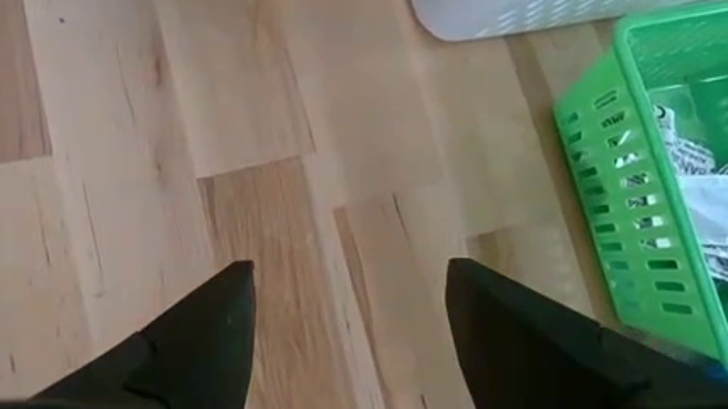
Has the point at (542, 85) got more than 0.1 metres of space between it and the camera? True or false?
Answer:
true
